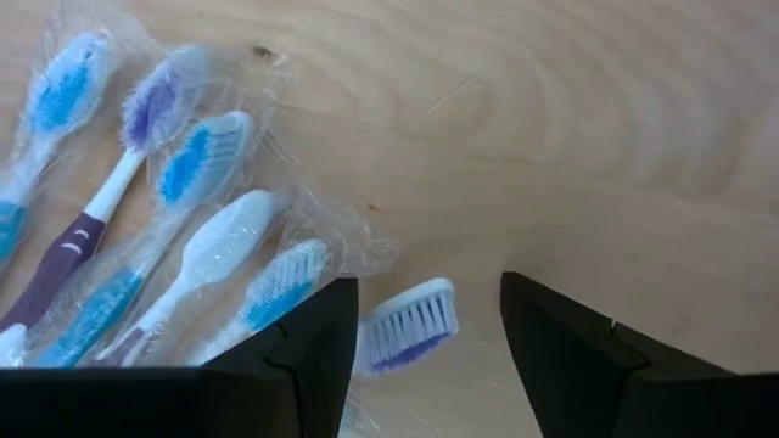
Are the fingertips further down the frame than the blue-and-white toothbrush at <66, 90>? Yes.
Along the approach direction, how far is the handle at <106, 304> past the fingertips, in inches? 0.5in in the pointing direction.
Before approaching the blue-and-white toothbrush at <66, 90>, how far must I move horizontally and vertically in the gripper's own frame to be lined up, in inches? Shift 4.0in to the left and 2.0in up.
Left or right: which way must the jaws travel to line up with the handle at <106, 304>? Left, as far as I can tell.
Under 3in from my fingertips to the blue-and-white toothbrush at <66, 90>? No
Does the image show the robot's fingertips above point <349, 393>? Yes.
